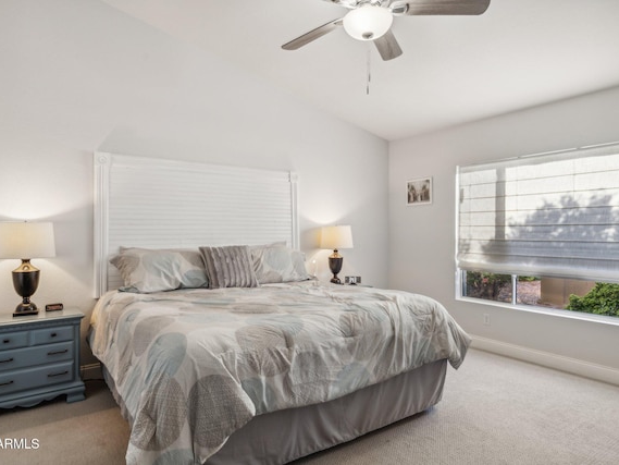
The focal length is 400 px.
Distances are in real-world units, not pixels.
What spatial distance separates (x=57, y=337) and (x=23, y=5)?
251 cm

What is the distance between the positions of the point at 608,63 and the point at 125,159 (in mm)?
3848

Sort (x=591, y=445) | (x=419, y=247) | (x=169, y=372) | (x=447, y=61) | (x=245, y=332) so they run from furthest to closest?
(x=419, y=247) > (x=447, y=61) > (x=591, y=445) > (x=245, y=332) > (x=169, y=372)

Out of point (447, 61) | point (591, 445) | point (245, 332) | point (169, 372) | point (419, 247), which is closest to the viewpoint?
point (169, 372)

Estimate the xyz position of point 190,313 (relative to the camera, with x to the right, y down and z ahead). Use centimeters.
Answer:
(-66, 45, 220)

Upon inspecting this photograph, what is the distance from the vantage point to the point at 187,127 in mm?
3783

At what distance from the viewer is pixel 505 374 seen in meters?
3.39

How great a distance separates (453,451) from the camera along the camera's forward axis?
2.17 metres

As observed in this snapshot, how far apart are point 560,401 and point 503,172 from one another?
2149 mm

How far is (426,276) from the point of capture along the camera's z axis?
187 inches

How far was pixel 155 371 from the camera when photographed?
162 centimetres

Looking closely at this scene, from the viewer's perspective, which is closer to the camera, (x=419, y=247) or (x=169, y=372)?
(x=169, y=372)

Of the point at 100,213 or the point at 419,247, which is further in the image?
the point at 419,247

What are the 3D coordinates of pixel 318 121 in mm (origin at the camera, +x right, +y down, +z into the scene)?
(100, -1295, 4641)

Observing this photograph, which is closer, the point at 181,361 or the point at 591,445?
the point at 181,361

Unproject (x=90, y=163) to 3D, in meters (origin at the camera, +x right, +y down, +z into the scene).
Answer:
(-1.81, -0.57, 3.29)

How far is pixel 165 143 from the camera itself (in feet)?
12.0

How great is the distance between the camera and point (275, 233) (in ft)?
14.1

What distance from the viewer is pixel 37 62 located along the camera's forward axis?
3.08 m

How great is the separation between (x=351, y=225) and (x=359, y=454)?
3.07 meters

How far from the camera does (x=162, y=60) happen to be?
143 inches

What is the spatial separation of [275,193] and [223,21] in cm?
170

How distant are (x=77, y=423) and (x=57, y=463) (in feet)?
1.57
